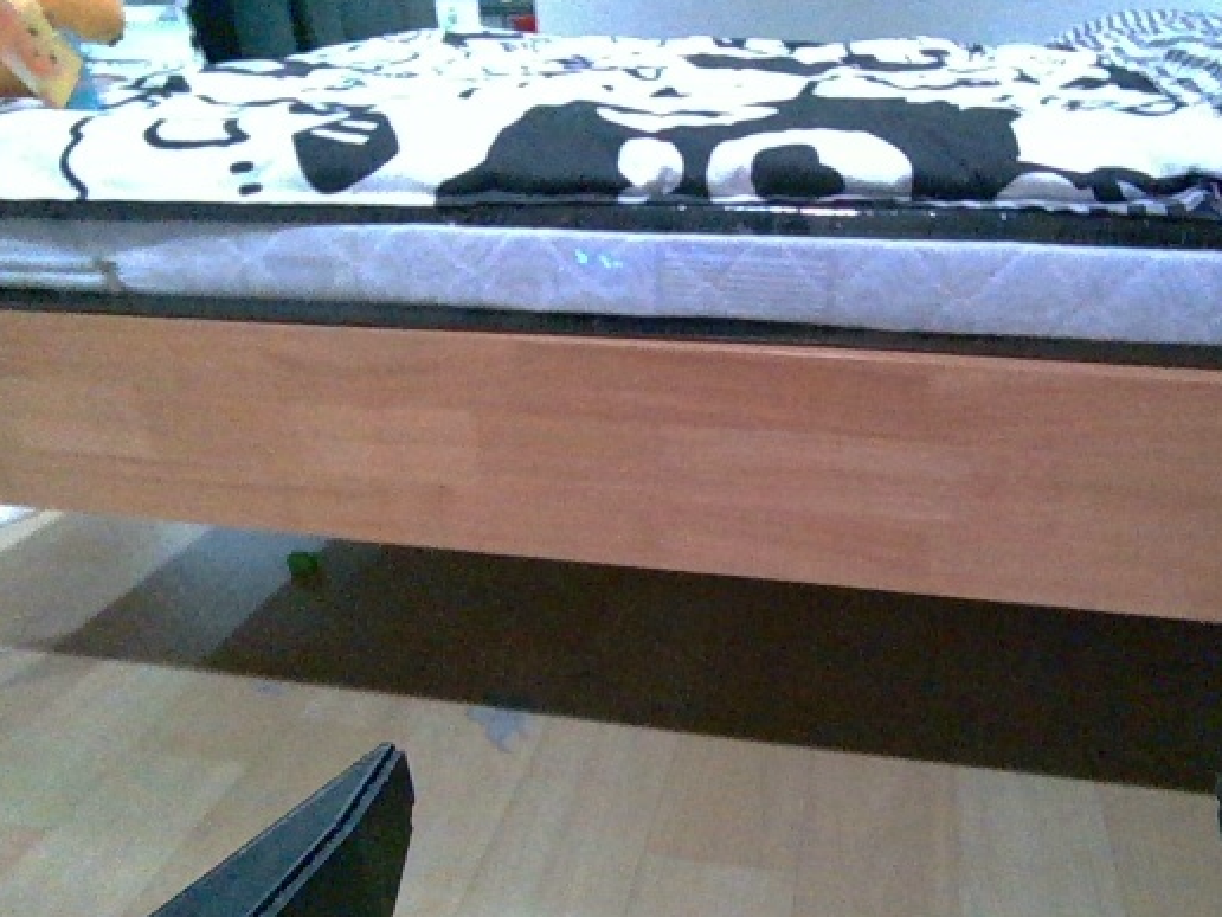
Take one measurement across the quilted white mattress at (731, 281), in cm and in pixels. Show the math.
Physical span ≈ 5.0 cm
Opposite edges: (730, 318), (733, 237)
Span in the image = √((733 - 730)² + (318 - 237)²) = 81 px
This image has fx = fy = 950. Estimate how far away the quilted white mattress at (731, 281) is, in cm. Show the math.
Depth = focal length × physical span / span in the image = 950 × 5.0 / 81 = 58.6 cm
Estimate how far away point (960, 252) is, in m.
0.571
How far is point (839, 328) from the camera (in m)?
0.612
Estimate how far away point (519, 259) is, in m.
0.622
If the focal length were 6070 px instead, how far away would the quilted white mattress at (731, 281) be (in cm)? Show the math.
Depth = focal length × physical span / span in the image = 6070 × 5.0 / 81 = 374.7 cm
